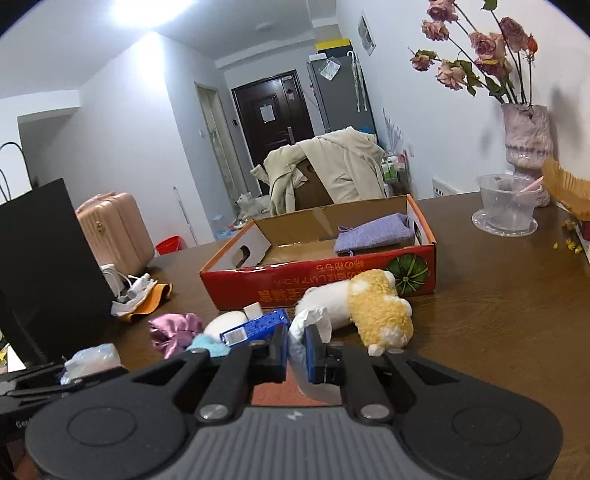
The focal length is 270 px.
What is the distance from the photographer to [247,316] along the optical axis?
33.7 cm

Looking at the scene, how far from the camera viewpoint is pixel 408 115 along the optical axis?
4.847 ft

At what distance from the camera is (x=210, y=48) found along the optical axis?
2.971 metres

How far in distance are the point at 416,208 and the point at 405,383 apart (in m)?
0.391

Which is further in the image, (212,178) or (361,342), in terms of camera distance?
(212,178)

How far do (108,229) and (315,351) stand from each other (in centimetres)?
68.5

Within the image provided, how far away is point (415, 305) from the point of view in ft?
1.030

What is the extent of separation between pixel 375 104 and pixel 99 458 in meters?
2.871

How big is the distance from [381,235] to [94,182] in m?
3.665

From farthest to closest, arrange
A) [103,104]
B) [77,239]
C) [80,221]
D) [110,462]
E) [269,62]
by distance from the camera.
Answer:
[269,62] > [103,104] > [80,221] > [77,239] > [110,462]

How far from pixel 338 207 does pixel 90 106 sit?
363.0 cm

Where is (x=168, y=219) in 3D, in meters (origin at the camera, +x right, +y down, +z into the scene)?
(-1.467, -0.544, 2.874)

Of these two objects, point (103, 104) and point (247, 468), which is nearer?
point (247, 468)

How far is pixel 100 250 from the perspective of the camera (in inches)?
23.28

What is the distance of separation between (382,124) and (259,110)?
2.752m

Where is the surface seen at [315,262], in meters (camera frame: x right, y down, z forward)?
(0.023, -0.005, 0.335)

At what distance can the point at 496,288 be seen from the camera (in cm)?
28.9

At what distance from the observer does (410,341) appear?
26.9 centimetres

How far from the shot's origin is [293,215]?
1.808 feet

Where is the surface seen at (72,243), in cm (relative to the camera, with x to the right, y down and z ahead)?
(-45.0, -4.7, 41.4)

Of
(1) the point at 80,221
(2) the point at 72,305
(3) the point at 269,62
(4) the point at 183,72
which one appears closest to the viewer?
(2) the point at 72,305

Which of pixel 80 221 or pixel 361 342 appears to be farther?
pixel 80 221

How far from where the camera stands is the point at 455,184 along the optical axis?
1087 mm
